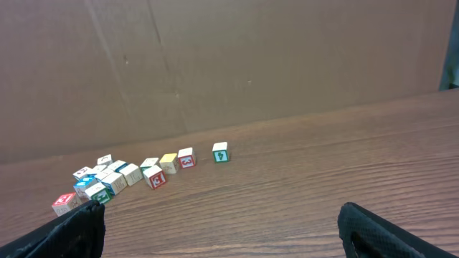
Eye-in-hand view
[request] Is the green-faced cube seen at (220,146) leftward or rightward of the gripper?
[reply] Left.
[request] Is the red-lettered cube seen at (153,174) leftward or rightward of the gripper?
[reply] Left.
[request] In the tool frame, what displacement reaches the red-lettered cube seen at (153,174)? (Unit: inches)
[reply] 5.5 in left, 7.5 in down, 11.4 in forward.
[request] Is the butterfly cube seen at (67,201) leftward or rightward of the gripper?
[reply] Left.
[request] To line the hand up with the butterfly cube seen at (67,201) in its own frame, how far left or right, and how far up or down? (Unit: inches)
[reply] 11.3 in left, 8.6 in down.
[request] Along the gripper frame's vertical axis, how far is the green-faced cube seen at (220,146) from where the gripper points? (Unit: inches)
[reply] 6.5 in down.
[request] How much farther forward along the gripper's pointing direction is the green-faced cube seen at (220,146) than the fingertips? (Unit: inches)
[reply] 13.8 in.
